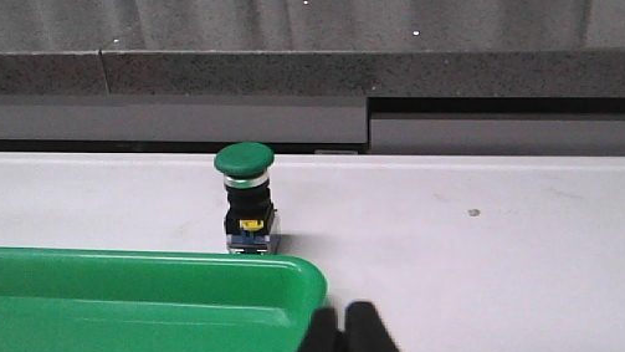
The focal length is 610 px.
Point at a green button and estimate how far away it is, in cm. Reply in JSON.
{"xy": [240, 161], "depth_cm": 38.6}
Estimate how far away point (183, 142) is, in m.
0.57
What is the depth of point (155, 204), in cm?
49.3
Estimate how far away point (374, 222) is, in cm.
45.9
